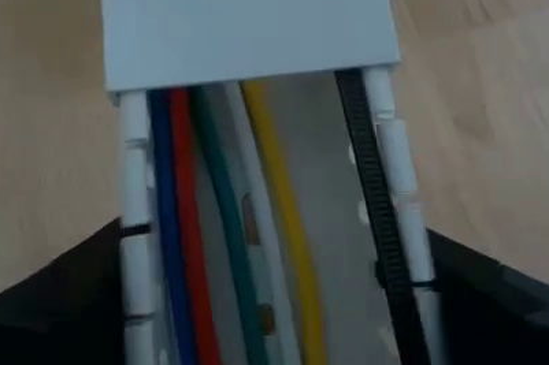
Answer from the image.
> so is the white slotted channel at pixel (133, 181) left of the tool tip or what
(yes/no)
yes
